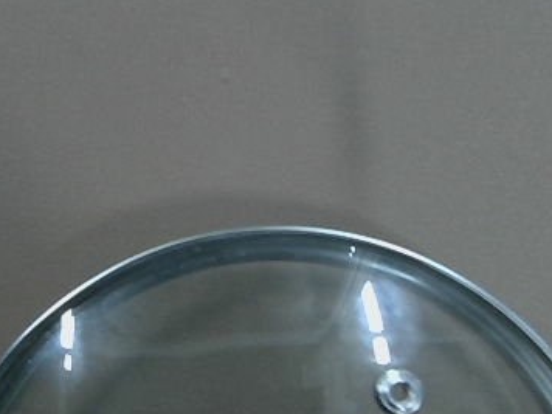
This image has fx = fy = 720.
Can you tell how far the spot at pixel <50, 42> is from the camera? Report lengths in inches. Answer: 7.7
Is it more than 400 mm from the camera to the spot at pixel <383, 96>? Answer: no
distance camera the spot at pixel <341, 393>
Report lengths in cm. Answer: 18.9
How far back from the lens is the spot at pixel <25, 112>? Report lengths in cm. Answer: 19.4
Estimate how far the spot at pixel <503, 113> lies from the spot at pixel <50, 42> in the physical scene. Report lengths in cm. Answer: 12.3
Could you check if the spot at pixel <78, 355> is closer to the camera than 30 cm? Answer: yes
